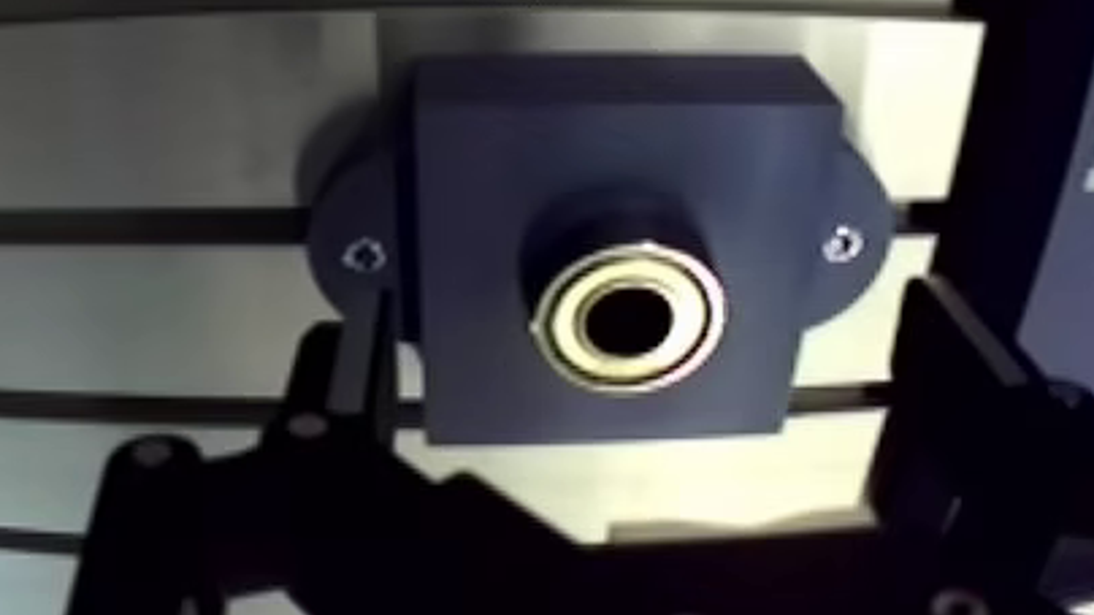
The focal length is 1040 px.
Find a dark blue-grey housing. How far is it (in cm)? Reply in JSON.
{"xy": [599, 147], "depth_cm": 17.5}
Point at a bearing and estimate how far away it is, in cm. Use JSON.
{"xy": [553, 321], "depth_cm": 18.3}
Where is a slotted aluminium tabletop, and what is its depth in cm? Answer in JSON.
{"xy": [4, 107], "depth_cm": 19.6}
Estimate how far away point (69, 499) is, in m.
0.25
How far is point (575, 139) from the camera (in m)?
0.17
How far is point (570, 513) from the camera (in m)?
0.25
